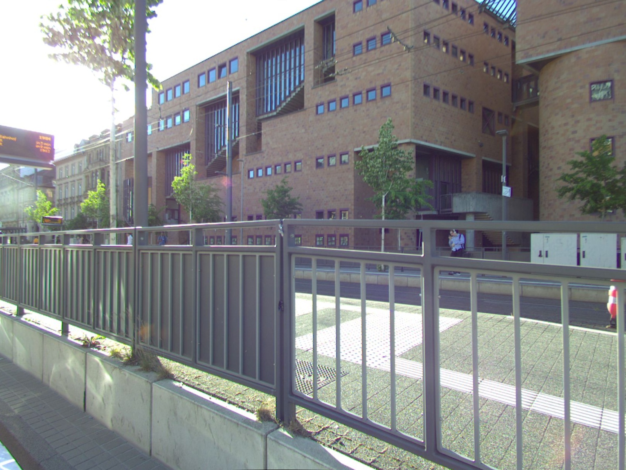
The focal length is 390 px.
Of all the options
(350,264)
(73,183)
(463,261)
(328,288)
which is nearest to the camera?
(328,288)

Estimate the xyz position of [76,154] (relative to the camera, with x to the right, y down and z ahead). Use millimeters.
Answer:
(-40027, -13183, 63311)

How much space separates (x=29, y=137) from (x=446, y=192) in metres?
34.6

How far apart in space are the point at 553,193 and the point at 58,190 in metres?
76.3

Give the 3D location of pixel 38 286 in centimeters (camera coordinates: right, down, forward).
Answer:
(-291, 53, 395)

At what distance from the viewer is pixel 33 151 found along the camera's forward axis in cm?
847

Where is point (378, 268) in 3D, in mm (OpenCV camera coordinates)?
(2543, 1246, 15447)

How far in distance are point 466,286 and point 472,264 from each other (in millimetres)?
3178

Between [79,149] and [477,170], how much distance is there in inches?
2457

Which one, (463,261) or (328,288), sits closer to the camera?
(328,288)

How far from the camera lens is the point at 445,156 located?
3281cm

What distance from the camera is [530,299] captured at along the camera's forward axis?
981 centimetres

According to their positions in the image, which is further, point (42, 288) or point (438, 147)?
point (438, 147)

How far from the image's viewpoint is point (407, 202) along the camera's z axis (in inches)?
1002

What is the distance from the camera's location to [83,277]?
3273 millimetres

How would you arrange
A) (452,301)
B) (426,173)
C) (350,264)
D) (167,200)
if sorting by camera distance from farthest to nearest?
(167,200) > (426,173) > (350,264) > (452,301)

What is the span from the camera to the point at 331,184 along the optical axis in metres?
32.0

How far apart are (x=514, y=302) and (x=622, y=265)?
15.0ft

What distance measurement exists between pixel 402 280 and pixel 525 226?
27581 mm

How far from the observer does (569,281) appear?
37.8 ft

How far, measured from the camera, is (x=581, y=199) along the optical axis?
2483 cm

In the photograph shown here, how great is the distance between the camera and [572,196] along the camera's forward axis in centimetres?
2130

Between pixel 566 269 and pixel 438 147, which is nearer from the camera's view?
pixel 566 269
